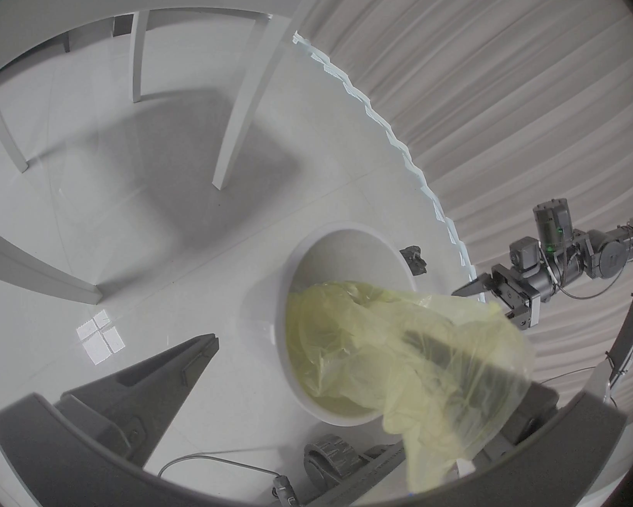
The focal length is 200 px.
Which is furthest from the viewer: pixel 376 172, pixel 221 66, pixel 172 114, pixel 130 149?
pixel 376 172

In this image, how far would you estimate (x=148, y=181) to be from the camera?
0.310 metres

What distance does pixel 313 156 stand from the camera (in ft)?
2.017

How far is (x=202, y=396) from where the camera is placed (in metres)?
0.276

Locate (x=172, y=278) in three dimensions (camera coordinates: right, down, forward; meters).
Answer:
(-0.256, 0.050, 0.306)

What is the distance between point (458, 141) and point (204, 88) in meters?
1.244

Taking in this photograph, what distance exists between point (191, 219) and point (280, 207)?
0.702 ft

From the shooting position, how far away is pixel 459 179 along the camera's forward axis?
3.284 feet

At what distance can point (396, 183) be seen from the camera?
0.904 metres

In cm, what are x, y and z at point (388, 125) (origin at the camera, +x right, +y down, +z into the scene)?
(47.9, -81.6, 110.4)

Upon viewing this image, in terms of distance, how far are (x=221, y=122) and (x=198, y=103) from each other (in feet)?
0.329

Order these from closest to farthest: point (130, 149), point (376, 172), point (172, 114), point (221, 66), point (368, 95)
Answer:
1. point (130, 149)
2. point (172, 114)
3. point (221, 66)
4. point (376, 172)
5. point (368, 95)

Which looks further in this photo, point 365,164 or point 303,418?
point 365,164

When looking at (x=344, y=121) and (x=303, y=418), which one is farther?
(x=344, y=121)

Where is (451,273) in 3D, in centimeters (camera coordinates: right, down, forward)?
(74.2, 12.1, 99.1)

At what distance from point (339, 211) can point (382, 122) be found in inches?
36.91

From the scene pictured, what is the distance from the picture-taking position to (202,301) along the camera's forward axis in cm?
32.7

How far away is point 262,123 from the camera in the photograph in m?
0.532

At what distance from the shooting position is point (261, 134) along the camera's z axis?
0.517 metres

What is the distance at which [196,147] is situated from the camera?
0.390 meters

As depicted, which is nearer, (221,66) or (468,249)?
(221,66)

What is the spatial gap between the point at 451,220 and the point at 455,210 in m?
0.085

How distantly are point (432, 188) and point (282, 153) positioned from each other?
3.362 ft
